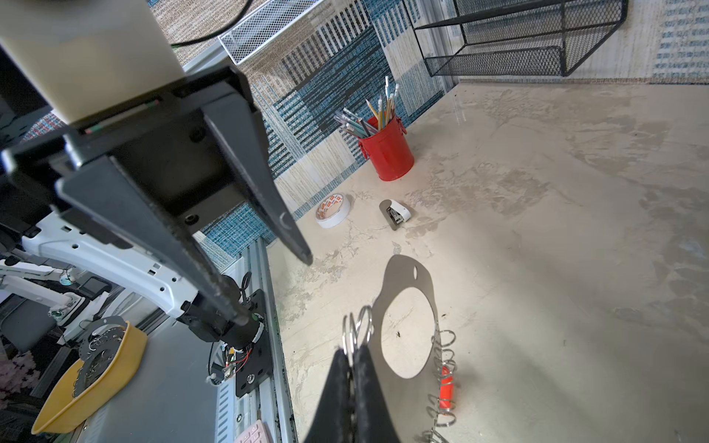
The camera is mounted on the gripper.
Before I do anything, I need to know how wide the tape roll at pixel x=333, y=209 is. Report lengths in centimeters. Round it. 9 centimetres
how far away is the tape roll at pixel x=333, y=209 from the camera in this shot
Report lengths in centimeters. Round it. 60 centimetres
